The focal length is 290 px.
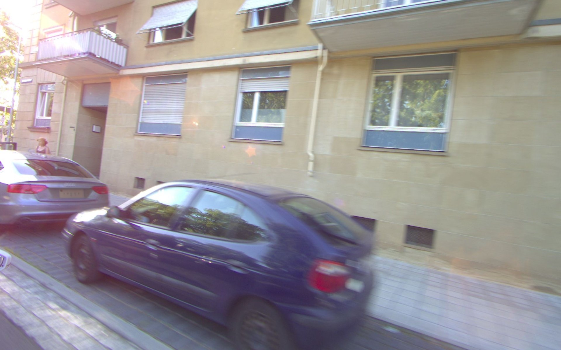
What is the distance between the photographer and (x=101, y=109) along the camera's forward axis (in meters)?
12.7

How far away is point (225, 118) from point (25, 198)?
17.3ft

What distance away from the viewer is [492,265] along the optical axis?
557 centimetres

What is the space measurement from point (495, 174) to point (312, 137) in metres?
3.94

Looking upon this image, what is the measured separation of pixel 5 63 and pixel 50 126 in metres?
23.7

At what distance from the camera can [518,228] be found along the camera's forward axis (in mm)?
5413

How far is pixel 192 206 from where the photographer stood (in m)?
2.79

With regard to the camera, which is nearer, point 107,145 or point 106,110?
point 107,145

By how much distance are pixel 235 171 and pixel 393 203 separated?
176 inches

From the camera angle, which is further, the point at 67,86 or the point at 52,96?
the point at 52,96

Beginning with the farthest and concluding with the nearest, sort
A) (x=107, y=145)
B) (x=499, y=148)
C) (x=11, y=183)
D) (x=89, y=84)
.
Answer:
(x=89, y=84), (x=107, y=145), (x=499, y=148), (x=11, y=183)

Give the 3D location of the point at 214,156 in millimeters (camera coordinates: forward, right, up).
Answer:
(8951, -2078, 778)

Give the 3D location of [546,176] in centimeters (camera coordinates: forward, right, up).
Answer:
(527, 484, 11)

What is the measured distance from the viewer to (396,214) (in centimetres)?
640

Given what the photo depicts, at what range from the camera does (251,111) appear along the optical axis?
344 inches

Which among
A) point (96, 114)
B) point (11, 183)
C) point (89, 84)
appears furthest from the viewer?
point (96, 114)

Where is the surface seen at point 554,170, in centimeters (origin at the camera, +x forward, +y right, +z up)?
(521, 492, 21)

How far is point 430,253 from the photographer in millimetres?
6071

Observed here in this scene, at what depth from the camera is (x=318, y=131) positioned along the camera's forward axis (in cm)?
737

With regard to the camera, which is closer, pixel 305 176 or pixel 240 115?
pixel 305 176

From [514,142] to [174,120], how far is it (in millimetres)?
9476

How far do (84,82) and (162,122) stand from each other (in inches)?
212

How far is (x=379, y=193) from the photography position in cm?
659
